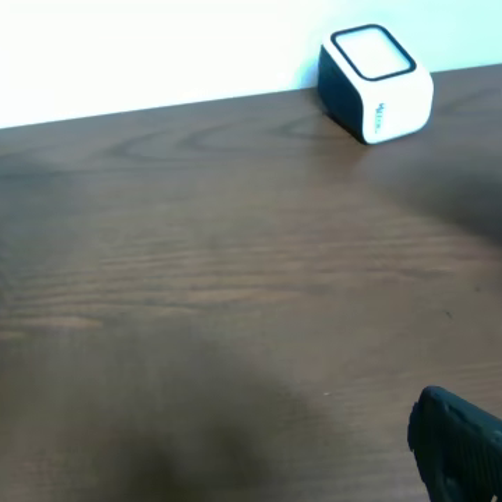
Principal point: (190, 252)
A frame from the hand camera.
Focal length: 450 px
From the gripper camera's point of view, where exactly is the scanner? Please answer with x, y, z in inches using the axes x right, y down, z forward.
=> (7.2, -6.5, 17.7)
